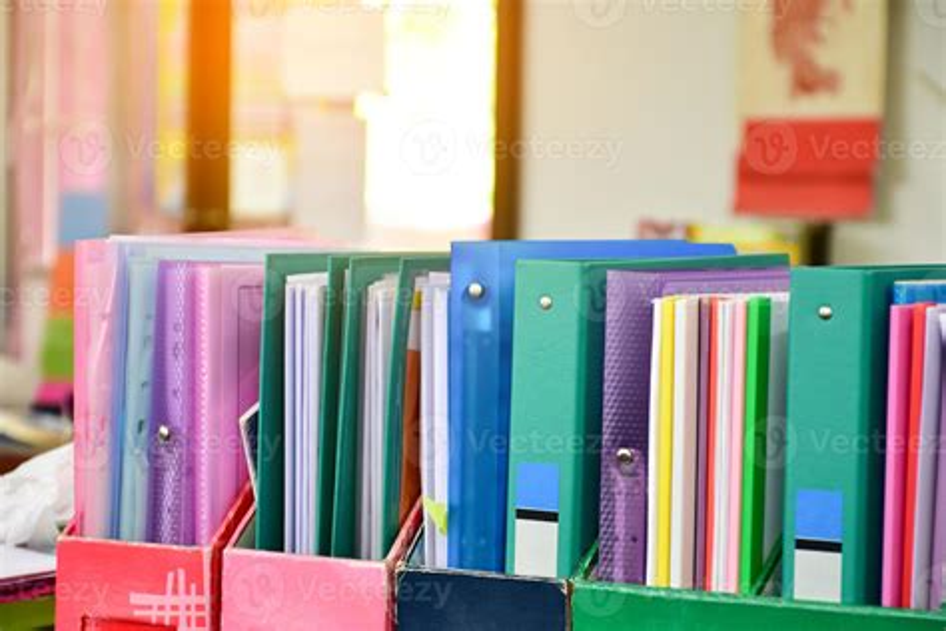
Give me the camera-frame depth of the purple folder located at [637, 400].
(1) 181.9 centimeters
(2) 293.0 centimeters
(1)
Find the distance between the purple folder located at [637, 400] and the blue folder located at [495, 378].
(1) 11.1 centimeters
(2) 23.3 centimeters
(1)
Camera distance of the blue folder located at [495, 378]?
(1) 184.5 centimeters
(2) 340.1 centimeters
(1)
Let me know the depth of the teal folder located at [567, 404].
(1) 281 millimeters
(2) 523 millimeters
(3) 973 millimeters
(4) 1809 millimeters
(4)
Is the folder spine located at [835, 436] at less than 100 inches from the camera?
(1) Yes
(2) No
(1)
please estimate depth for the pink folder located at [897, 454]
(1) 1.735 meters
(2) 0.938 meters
(1)
